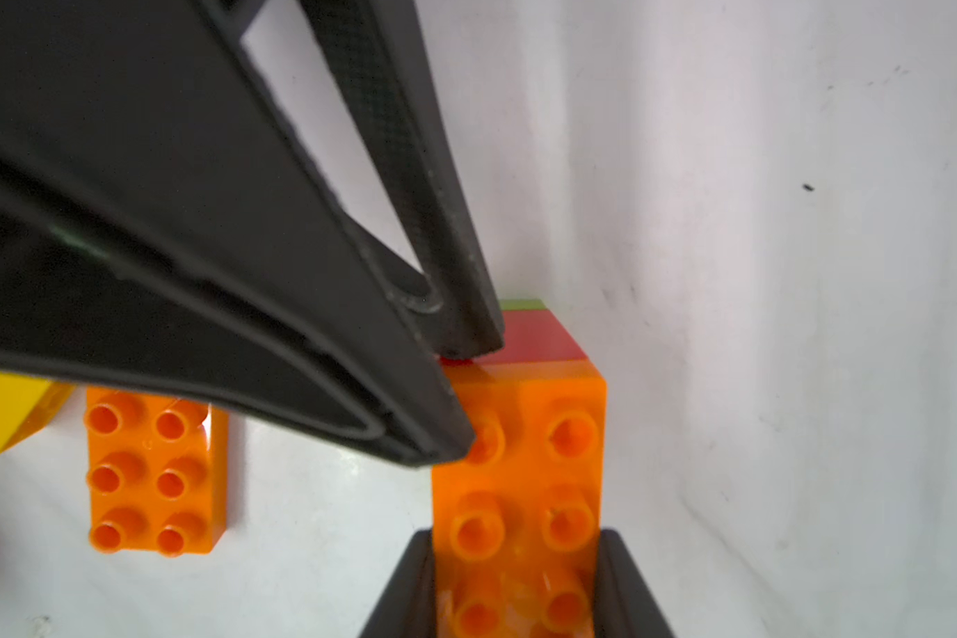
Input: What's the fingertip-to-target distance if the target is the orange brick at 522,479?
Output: I'd put it at 2.7 cm.
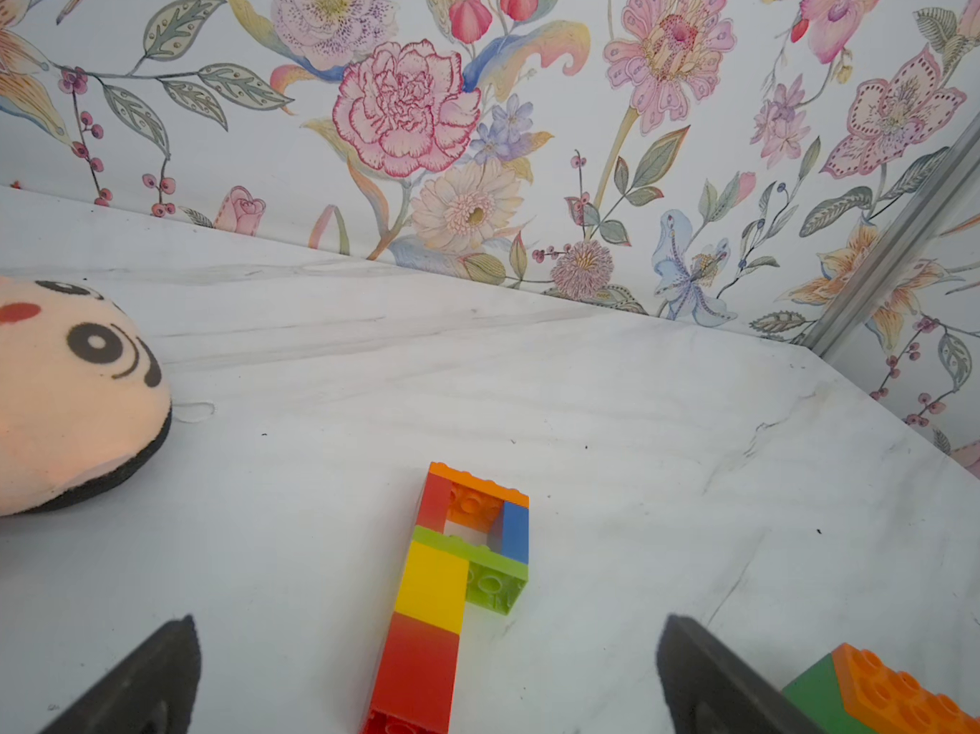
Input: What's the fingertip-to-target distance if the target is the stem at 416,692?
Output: I'd put it at 11.5 cm.
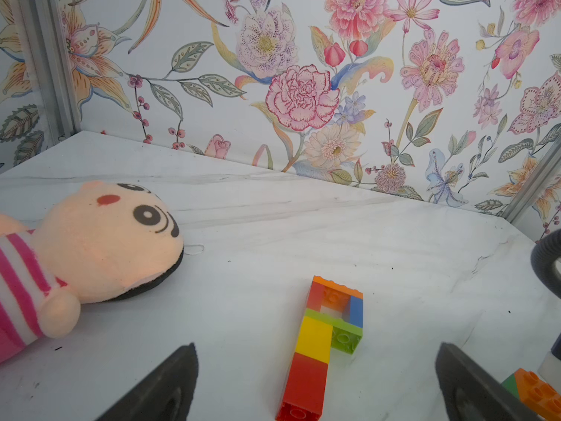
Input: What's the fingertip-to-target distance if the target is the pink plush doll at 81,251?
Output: I'd put it at 20.8 cm.
